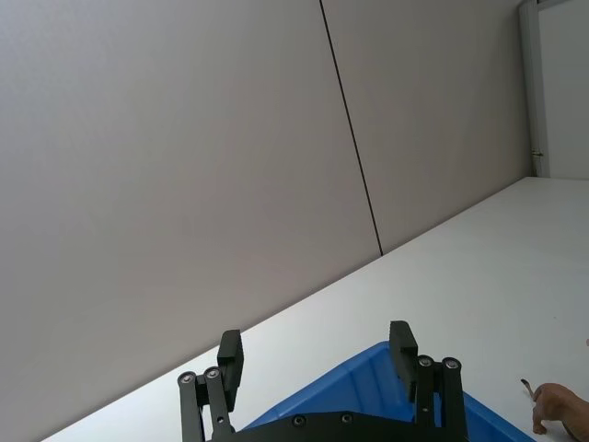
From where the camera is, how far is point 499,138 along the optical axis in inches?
30.06

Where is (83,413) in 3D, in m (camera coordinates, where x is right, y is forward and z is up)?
(-0.284, 0.479, -0.265)

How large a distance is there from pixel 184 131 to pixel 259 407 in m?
0.36

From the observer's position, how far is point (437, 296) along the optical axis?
0.51m

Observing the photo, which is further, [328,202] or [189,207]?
[328,202]

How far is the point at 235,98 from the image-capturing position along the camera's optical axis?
514mm

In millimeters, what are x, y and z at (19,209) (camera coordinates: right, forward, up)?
(-324, 421, 7)

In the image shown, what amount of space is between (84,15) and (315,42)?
31.1cm

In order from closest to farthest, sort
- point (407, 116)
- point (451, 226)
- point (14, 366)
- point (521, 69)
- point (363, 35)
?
point (14, 366)
point (363, 35)
point (407, 116)
point (451, 226)
point (521, 69)

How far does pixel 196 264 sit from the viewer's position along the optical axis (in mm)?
523

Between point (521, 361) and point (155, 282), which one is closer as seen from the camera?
point (521, 361)

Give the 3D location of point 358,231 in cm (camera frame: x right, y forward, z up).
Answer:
(11.1, 64.4, -2.8)

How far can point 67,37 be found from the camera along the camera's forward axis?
0.42 m

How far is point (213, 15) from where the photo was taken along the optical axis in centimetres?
48.6

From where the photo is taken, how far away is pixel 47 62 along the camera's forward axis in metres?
0.41

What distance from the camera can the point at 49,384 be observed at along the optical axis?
45.6cm

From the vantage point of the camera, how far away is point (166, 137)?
481 millimetres

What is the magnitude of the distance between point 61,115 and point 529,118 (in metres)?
0.86

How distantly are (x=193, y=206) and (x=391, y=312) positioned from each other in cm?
31.4

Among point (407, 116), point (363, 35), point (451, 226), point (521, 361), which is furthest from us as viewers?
point (451, 226)

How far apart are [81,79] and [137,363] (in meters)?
0.38

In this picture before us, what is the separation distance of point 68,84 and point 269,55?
26.4cm

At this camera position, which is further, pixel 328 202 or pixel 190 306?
pixel 328 202
